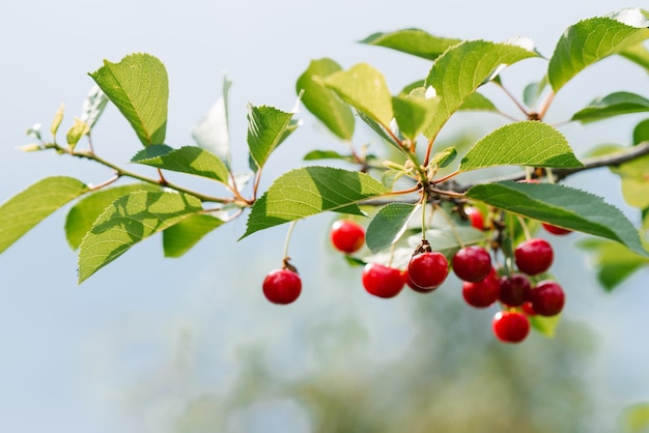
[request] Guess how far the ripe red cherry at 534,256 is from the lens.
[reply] It's 57.4 cm away.
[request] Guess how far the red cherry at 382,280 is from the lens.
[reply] It's 56.0 cm away.
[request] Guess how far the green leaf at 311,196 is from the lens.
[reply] It's 47.8 cm away.
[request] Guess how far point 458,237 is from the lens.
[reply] It's 57.5 cm away.
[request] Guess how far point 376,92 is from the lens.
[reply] It's 42.4 cm away.
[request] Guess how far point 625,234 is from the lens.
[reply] It's 42.8 cm away.
